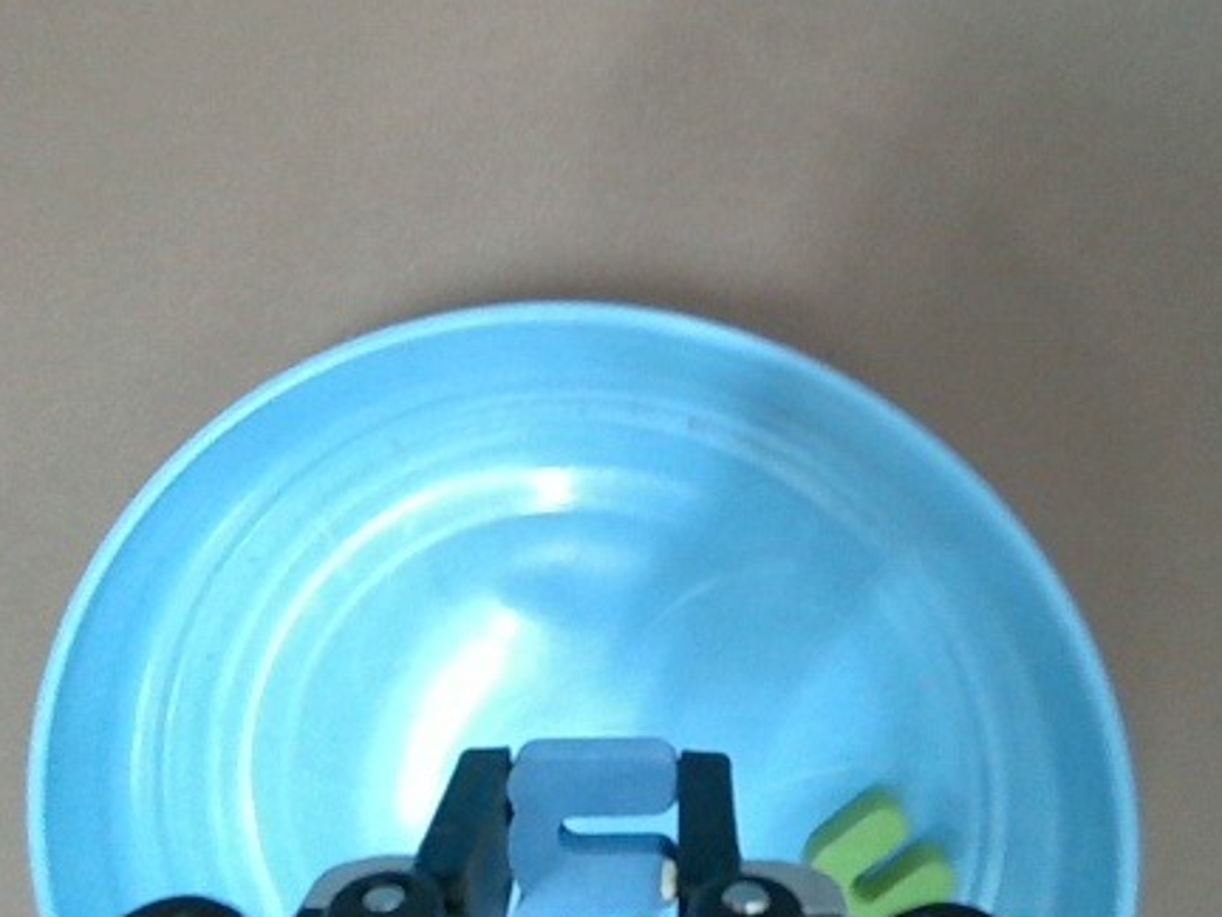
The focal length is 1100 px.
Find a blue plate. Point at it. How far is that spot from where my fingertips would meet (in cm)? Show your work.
Where the fingertips would meet: at (590, 853), depth ≈ 16.4 cm
Blue plate: at (510, 525), depth ≈ 21.1 cm
Forward = object depth − fingertip depth = 21.1 − 16.4 = 4.7 cm
Right of the fingertips ≈ -1.8 cm
Down from the fingertips ≈ -4.6 cm
Total distance = √(forward² + right² + down²) = √(4.7² + (-1.8)² + (-4.6)²) = 6.8 cm
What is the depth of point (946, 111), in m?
0.199
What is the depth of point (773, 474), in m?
0.202
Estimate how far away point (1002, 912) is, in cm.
20.6
